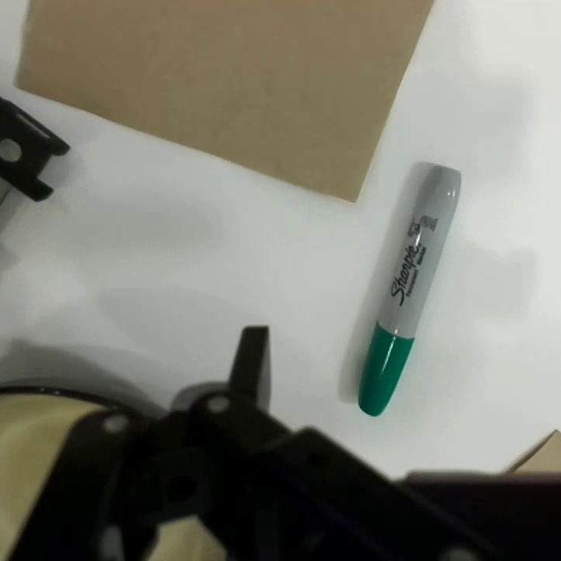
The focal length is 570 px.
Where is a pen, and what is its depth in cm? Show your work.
Pixel: (436, 203)
Edge pixels: (367, 413), (445, 167)
Apparent size = √((445 - 367)² + (413 - 167)²) = 258 px
Real size ≈ 13.1 cm
Distance = focal length · real size / apparent size = 570 · 13.1 / 258 = 28.9 cm
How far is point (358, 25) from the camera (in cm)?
25.2
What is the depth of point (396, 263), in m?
0.29
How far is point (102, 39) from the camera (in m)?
0.25
